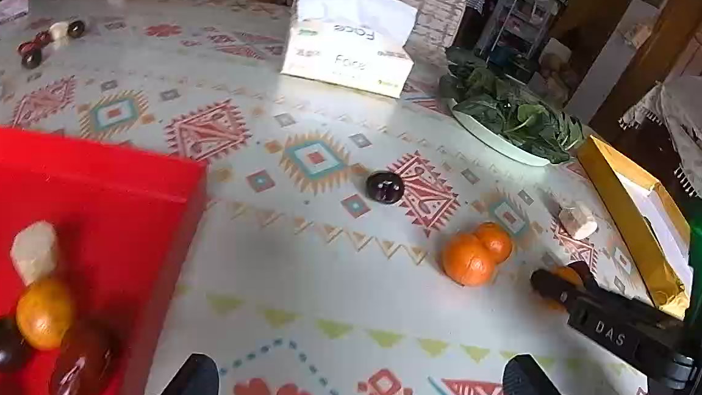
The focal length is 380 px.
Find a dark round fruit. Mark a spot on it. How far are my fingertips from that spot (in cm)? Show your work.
Where the fingertips would meet: pixel (360, 350), depth: about 13.1 cm
Dark round fruit: pixel (385, 186), depth: about 27.0 cm
Forward = object depth - fingertip depth = 27.0 - 13.1 = 13.9 cm
Right of the fingertips: about 1.8 cm
Down from the fingertips: about -8.3 cm
Distance = sqrt(forward^2 + right^2 + down^2) = sqrt(13.9^2 + 1.8^2 + (-8.3)^2) = 16.3 cm
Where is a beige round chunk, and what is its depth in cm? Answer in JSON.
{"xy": [42, 263], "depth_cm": 13.4}
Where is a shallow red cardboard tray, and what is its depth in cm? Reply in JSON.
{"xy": [124, 211], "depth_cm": 20.0}
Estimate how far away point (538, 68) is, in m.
3.17
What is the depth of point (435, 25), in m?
0.81
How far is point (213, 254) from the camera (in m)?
0.21
